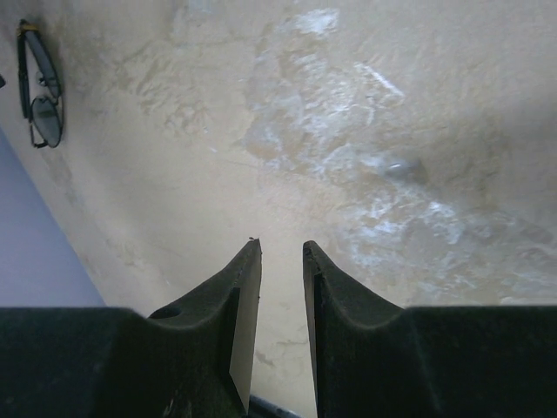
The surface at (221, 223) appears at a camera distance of 258 mm.
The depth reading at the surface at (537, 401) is 29 mm.
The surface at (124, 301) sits 520 mm from the camera.
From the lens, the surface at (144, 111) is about 253 mm away.
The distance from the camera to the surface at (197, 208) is 269 mm.
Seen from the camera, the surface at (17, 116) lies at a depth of 425 mm.
